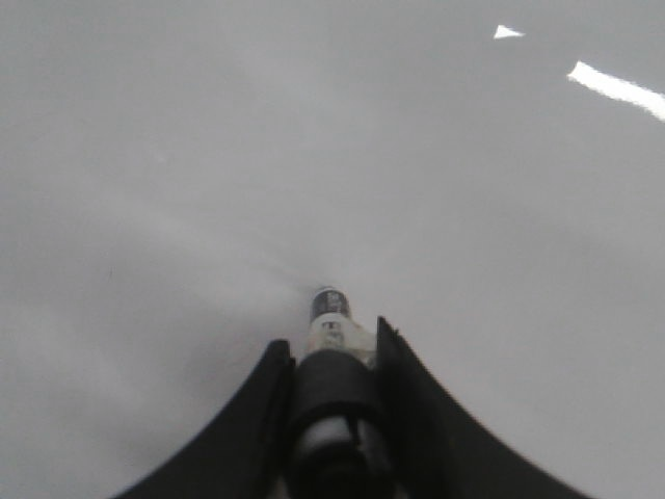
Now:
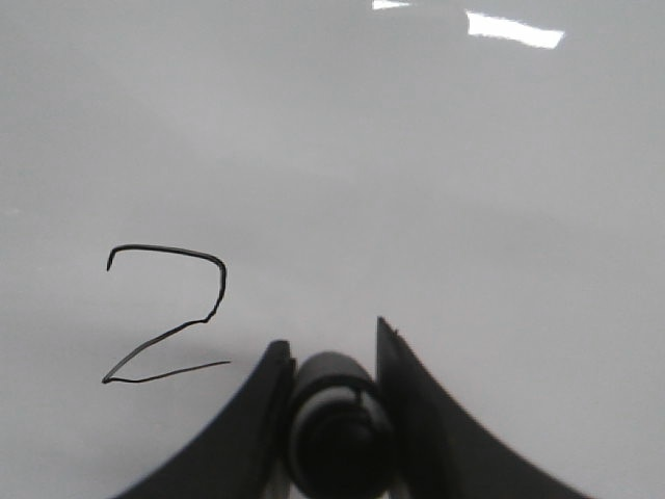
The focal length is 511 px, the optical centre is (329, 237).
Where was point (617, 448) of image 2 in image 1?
out of view
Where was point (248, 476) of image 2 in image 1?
on the gripper
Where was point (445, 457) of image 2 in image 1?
on the gripper
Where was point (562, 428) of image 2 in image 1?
out of view
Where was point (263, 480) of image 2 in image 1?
on the gripper
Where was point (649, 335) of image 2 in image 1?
out of view
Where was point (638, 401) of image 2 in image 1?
out of view
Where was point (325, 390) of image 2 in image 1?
on the gripper
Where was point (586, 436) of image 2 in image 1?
out of view
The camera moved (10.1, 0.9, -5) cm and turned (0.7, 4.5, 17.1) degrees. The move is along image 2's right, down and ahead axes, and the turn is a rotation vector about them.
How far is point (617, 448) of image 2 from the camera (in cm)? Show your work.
Same point in image 1: out of view, so can't triangulate
Depth by eye ≈ 24.5 cm
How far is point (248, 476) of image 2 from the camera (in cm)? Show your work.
Same point in image 1: it moves with the camera, so can't triangulate
Depth by eye ≈ 6.5 cm
